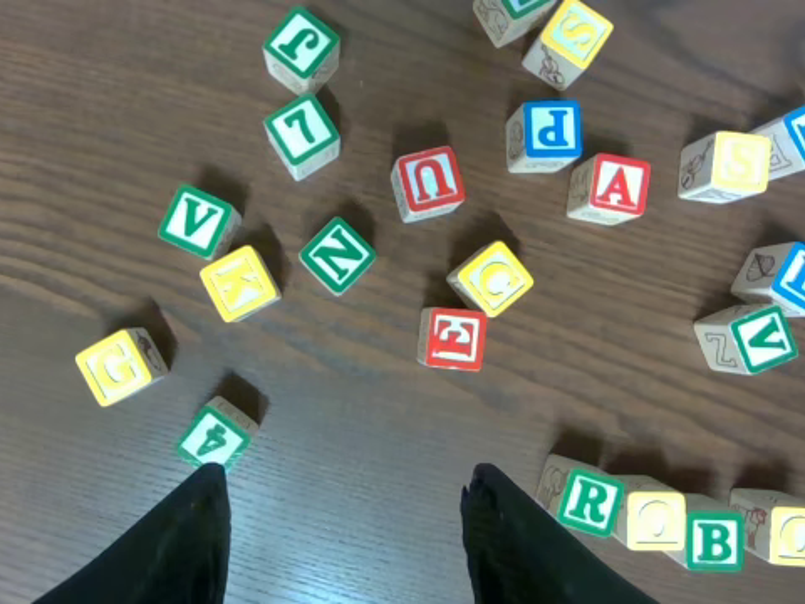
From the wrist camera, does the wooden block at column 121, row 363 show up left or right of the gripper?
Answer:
left
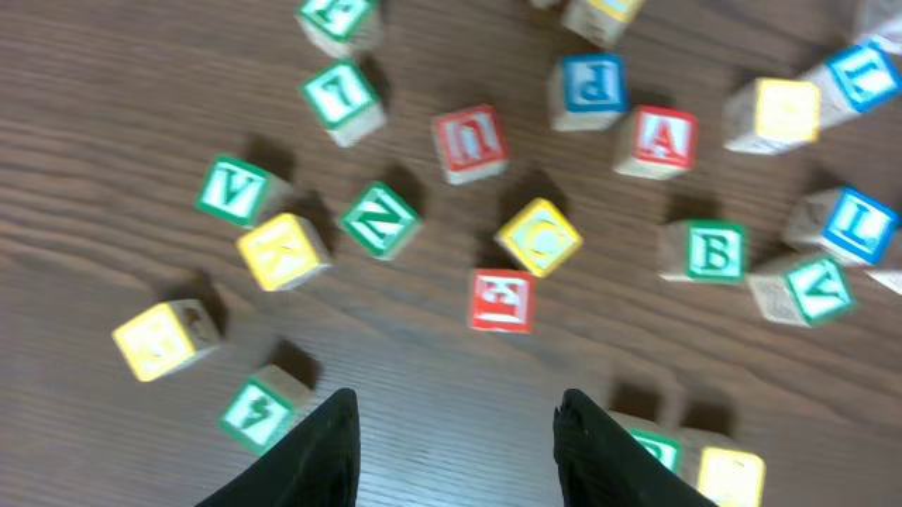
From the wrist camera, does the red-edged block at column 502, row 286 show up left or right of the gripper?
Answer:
right
